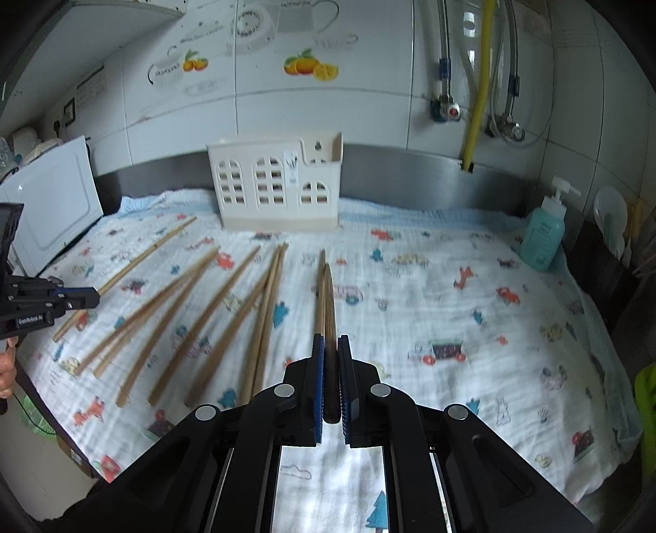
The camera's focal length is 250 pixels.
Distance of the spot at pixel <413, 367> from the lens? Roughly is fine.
0.20 metres
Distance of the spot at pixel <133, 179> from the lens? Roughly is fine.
0.47 metres
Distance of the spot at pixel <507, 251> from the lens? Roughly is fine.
0.35 metres
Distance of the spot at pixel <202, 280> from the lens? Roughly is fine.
0.28 metres
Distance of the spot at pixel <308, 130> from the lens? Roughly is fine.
0.41 metres
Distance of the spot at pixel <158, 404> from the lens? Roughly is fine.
0.16 metres
